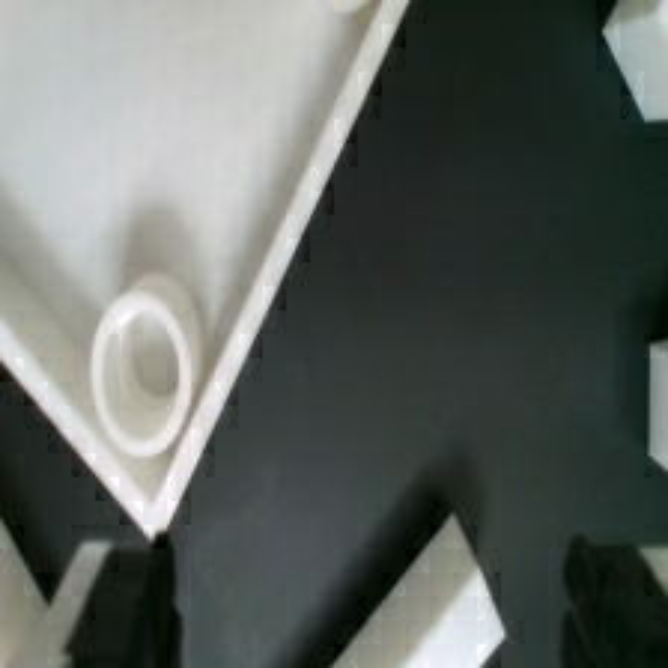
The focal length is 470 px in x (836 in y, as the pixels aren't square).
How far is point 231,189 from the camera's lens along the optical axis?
184mm

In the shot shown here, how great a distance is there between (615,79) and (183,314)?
7.25 inches

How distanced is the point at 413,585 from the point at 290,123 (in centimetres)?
11.7

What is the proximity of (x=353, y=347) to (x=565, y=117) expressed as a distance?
4.09 inches

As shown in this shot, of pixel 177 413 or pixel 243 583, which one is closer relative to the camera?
pixel 177 413

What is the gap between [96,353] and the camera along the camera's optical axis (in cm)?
15.9

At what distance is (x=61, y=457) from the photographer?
18.9cm

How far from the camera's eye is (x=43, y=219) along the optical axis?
0.583 ft

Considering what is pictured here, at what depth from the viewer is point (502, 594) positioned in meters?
0.221

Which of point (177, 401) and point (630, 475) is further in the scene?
point (630, 475)

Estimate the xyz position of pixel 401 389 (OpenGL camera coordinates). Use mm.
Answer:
(27, -15, -203)

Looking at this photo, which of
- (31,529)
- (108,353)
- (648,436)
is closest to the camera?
(108,353)

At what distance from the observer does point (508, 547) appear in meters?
0.218

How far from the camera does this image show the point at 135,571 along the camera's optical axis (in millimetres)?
75

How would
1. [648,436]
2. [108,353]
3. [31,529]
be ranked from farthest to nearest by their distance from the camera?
[648,436] > [31,529] > [108,353]

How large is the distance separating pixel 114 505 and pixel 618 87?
0.760 feet

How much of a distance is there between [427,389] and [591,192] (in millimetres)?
85

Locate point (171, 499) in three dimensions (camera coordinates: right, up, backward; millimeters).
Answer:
(-60, -34, -168)

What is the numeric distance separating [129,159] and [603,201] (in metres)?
0.195

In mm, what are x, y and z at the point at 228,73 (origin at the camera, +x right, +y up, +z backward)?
(-42, 55, -179)

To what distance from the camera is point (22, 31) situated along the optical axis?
17.0 centimetres

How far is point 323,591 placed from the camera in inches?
8.25

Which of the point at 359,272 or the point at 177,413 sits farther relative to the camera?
the point at 359,272
